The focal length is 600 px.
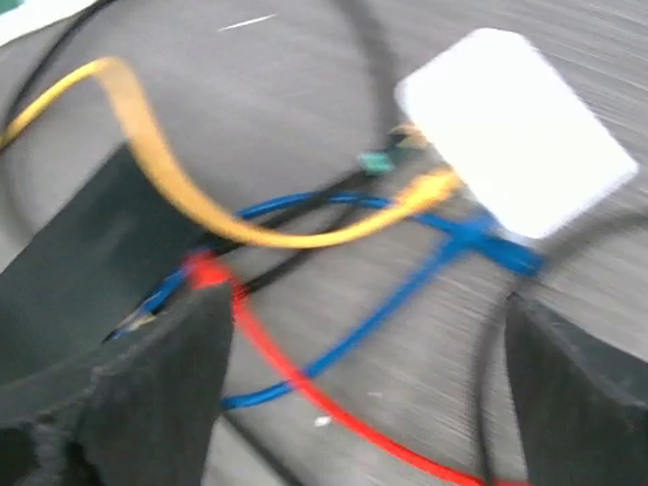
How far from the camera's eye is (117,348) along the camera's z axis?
0.108 meters

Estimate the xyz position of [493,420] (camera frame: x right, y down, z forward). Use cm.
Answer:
(8.3, 8.6, 28.2)

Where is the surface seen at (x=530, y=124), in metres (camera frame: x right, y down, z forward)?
(0.106, -0.061, 0.295)

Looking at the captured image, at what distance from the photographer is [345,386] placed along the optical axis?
0.981 ft

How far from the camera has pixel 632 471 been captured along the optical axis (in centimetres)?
7.3

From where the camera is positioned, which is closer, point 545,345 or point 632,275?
point 545,345

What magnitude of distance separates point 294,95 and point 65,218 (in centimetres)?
14.1

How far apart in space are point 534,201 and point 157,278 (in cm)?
18.6

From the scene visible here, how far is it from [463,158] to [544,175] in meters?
0.041

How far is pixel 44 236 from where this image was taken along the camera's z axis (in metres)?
0.304

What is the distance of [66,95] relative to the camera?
37.7 cm

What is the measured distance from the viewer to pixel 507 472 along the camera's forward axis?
10.81 inches

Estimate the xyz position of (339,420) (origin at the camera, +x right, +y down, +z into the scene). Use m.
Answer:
(0.008, 0.088, 0.294)

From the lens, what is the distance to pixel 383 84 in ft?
1.123

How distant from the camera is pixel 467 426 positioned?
0.284m

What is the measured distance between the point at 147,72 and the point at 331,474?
0.257 m

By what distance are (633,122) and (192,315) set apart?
0.281 m

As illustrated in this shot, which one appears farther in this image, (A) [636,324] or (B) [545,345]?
(A) [636,324]

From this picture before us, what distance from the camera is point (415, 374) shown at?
0.294 meters

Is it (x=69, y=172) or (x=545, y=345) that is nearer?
(x=545, y=345)

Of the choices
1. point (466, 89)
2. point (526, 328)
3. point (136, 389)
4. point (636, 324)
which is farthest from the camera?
point (466, 89)

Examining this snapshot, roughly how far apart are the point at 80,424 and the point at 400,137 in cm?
26.7

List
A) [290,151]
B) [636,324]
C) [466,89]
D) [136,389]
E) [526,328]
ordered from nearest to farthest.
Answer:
[136,389] → [526,328] → [636,324] → [466,89] → [290,151]
